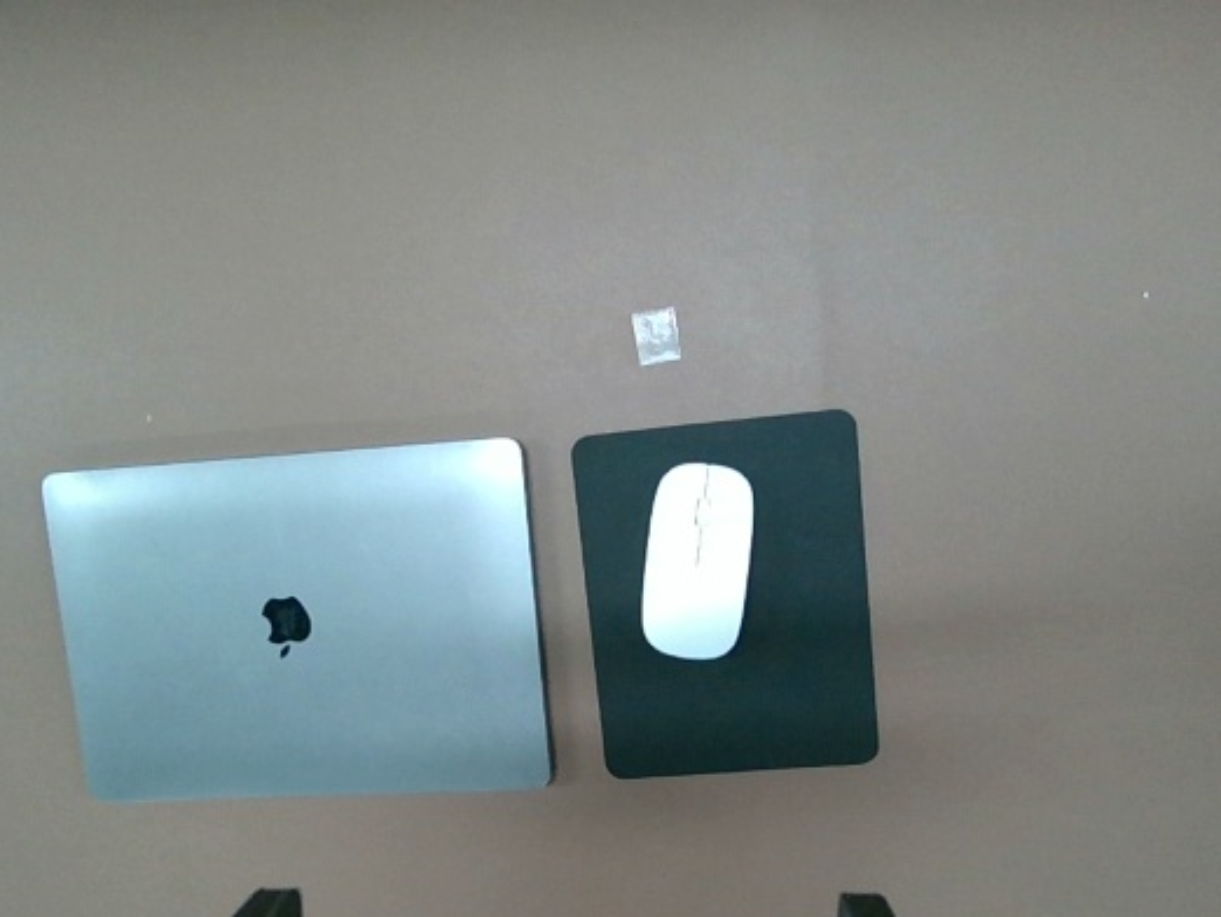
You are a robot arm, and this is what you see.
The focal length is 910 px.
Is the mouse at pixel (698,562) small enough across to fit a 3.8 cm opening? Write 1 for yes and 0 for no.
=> 0
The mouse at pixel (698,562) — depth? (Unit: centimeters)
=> 50.8 cm
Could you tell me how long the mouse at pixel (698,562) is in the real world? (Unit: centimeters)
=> 11.1 cm
